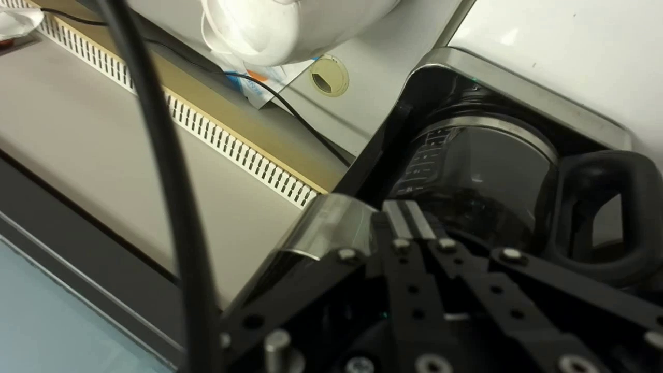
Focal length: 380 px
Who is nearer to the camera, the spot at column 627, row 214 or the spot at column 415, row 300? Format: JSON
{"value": "spot at column 415, row 300"}
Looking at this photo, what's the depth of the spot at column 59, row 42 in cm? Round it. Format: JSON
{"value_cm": 68}
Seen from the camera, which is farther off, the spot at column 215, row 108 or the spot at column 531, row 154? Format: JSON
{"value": "spot at column 215, row 108"}
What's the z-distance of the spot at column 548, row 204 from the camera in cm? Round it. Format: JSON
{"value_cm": 27}
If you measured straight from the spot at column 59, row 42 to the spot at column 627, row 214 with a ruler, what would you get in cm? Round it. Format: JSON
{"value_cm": 85}
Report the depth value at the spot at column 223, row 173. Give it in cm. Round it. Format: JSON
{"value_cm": 61}
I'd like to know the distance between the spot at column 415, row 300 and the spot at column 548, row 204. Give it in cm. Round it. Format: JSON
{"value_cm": 22}
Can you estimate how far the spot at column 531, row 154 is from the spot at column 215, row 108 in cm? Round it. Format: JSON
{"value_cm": 48}
